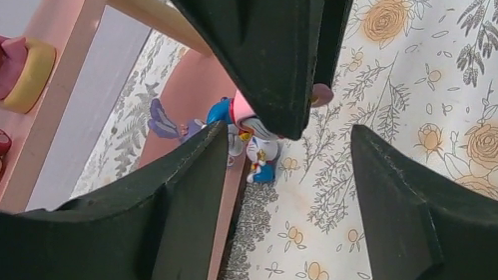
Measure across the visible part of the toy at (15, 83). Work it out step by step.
Actual size ≈ 4.9 cm
Edges: (13, 111), (19, 37)
Size in the image = √((19 - 13)² + (111 - 37)²) = 74 px
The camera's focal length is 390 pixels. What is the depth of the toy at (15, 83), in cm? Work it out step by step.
Depth = focal length × actual size / size in the image = 390 × 4.9 / 74 = 25.8 cm
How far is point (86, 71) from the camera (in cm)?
66.5
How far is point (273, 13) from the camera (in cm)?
11.2
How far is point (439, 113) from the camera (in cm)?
27.7
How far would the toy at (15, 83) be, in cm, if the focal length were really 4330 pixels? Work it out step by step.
Depth = focal length × actual size / size in the image = 4330 × 4.9 / 74 = 286.7 cm
